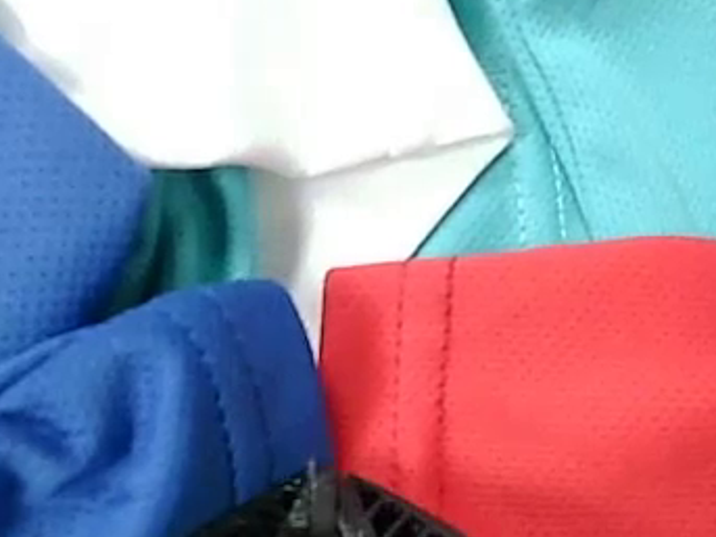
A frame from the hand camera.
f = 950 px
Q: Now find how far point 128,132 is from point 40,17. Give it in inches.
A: That's roughly 0.8in.
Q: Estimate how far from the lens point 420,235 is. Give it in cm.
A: Looks like 14.4cm.
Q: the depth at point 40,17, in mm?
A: 128mm from the camera.
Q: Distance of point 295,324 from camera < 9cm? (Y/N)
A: N
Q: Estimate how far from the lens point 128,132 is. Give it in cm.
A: That's 12.4cm.
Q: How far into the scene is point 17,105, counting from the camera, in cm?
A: The camera is 11.7cm from point 17,105.
